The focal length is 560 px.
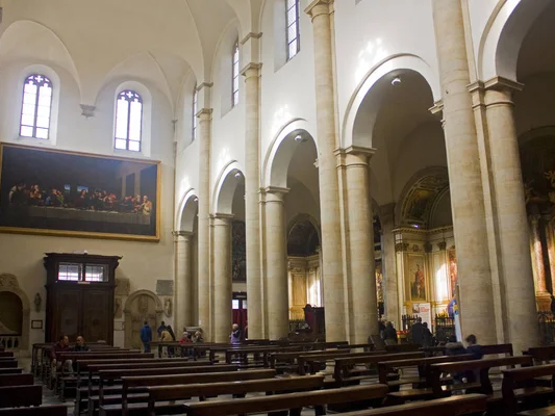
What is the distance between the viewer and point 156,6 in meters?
23.2

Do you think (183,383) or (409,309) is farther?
(409,309)

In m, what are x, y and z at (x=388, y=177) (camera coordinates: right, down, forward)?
(4.49, -1.24, 22.54)

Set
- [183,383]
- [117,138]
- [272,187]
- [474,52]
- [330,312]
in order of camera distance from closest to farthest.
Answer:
[183,383] < [474,52] < [330,312] < [272,187] < [117,138]

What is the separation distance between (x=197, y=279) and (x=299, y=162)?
308 inches

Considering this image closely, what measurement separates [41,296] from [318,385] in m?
21.1

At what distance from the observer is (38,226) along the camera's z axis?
933 inches

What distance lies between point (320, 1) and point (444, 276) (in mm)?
12310

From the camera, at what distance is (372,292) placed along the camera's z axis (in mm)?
13512

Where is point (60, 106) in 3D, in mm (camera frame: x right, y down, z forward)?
(-9948, -4663, 25389)

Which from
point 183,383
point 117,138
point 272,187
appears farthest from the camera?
point 117,138

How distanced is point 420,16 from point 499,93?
2921 mm

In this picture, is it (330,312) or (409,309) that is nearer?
(330,312)

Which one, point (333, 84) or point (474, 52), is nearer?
point (474, 52)

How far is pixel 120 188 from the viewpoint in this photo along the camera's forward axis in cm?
2575

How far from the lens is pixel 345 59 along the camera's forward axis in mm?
14479

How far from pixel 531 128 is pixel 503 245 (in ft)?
31.1

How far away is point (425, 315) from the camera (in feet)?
68.1

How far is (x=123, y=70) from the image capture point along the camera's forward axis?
26.6 m

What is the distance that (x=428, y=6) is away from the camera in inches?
464

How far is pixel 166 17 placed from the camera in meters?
23.6

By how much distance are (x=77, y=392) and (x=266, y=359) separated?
351cm

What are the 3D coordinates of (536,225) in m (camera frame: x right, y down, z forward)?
(8.46, 0.56, 18.31)
